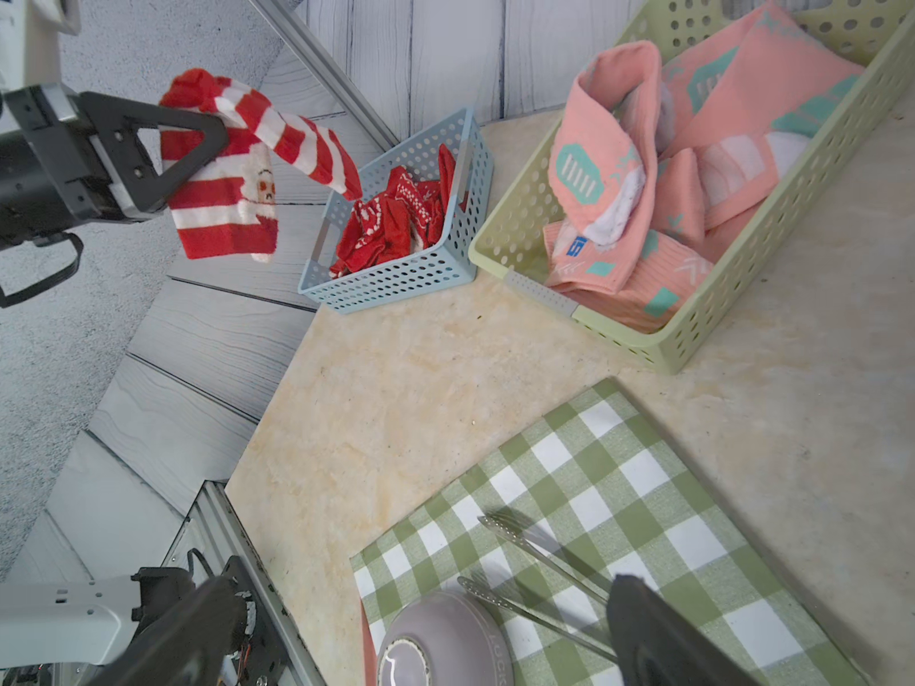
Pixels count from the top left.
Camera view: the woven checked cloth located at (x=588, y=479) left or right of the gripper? right
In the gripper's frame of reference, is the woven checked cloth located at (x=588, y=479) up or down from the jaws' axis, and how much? down by 12.3 centimeters
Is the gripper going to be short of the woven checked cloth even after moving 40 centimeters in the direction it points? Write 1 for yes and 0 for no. 0
